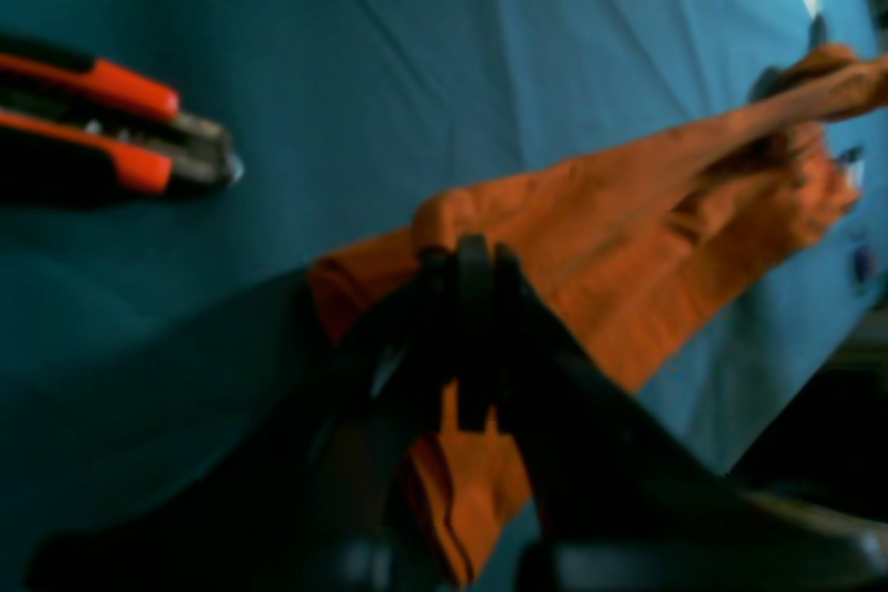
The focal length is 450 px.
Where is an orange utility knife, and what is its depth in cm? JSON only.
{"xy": [53, 116], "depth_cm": 11.0}
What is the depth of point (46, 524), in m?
0.113
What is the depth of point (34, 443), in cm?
11.2
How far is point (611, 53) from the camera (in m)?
0.263
